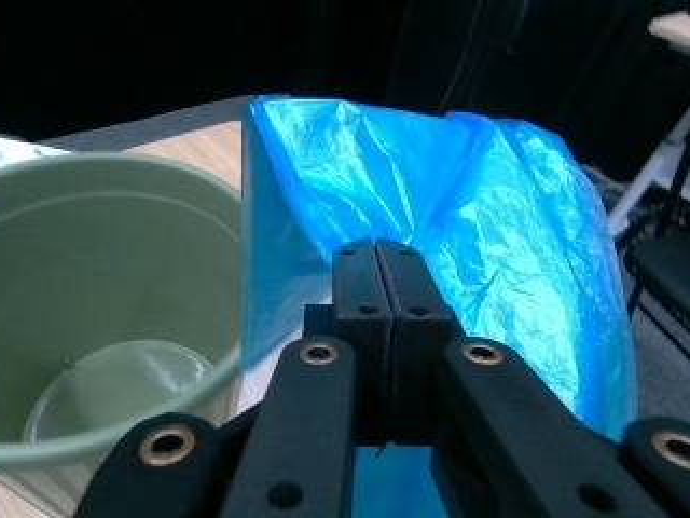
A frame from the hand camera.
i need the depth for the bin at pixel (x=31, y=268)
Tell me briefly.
Close to 316 mm.

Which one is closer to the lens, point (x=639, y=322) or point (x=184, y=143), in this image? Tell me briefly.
Point (x=184, y=143) is nearer.

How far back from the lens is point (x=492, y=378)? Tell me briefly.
About 66 mm from the camera.

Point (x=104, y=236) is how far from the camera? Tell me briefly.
It's about 336 mm away.

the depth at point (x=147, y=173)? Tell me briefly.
The depth is 316 mm.

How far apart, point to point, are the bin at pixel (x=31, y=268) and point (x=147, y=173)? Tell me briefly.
About 106 mm apart.

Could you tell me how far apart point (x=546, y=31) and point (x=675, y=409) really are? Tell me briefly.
Straight line: 1286 mm.

